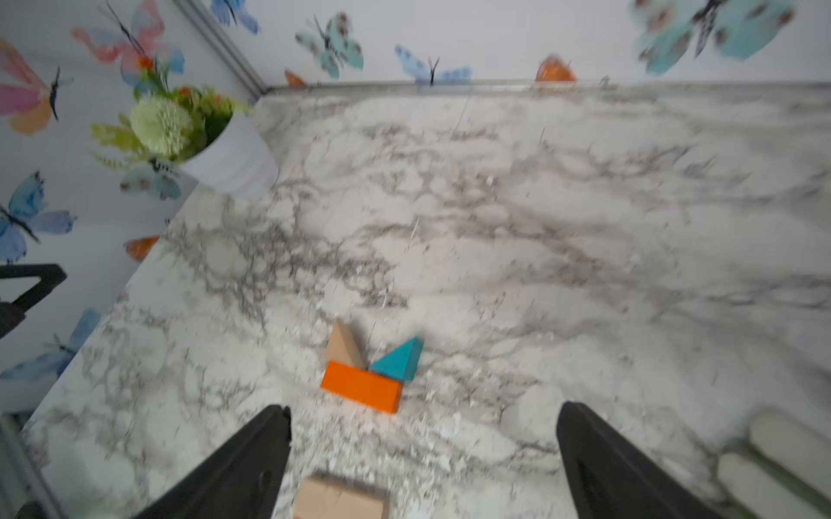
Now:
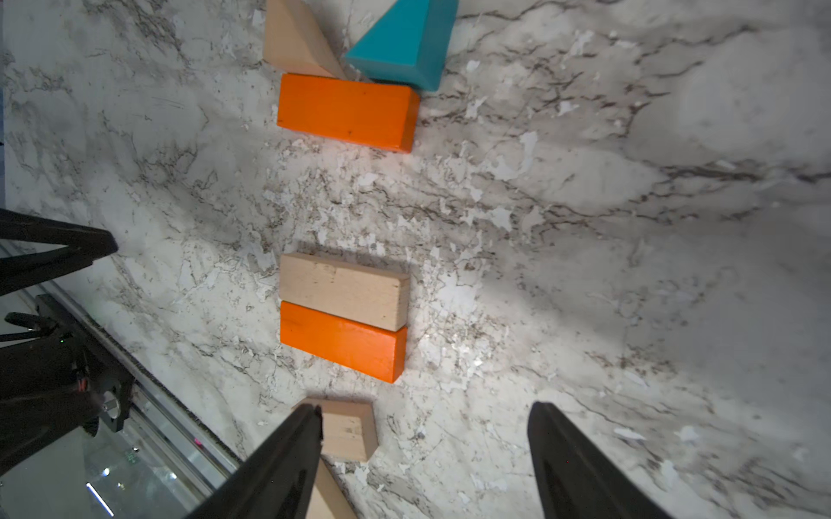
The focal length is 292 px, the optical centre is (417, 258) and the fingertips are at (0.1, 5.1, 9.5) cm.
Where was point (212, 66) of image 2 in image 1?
[283, 340]
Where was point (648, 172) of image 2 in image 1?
[512, 443]
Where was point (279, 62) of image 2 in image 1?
[329, 354]
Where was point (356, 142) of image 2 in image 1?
[365, 404]
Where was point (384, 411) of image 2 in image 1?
out of view
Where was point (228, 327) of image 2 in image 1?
out of view
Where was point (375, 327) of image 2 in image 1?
out of view
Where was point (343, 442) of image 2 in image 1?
out of view
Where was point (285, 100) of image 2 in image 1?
[328, 375]
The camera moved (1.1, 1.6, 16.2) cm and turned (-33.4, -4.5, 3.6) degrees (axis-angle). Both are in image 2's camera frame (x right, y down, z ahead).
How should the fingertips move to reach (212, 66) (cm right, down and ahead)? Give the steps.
Match in image 1: (283, 340)
Lens distortion: small, but non-square pixels can throw off triangulation
Depth ~ 21.6 cm
Right of the camera ~ -15.3 cm
Down from the camera ~ -13.3 cm
Offset = (right, down, depth) - fingertips = (-15.3, -13.3, 21.6) - (0.1, 5.1, 9.5) = (-15.4, -18.4, 12.1) cm
Is that point where the fingertips would close? no
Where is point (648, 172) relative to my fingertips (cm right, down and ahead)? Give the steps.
Match in image 1: (512, 443)
Lens distortion: small
Corrected for the turn = (512, 443) rotated by (33.4, 4.5, -3.6) degrees = (527, 249)
Shift in x = 527 - 648 = -121 px
Pixels from centre = 527 - 417 = 110 px
Depth = (focal length * move right - pixels from centre * move ahead) / shift = (292 * 1.1 - 110 * 16.2) / (-121) = (321.2 - 1782) / (-121) = -1460.8 / (-121) = 12.1 cm
Right of the camera ~ 9.6 cm
Down from the camera ~ -3.3 cm
Offset = (right, down, depth) - fingertips = (9.6, -3.3, 12.1) - (0.1, 5.1, 9.5) = (9.5, -8.4, 2.6) cm
Is that point where the fingertips would close? no
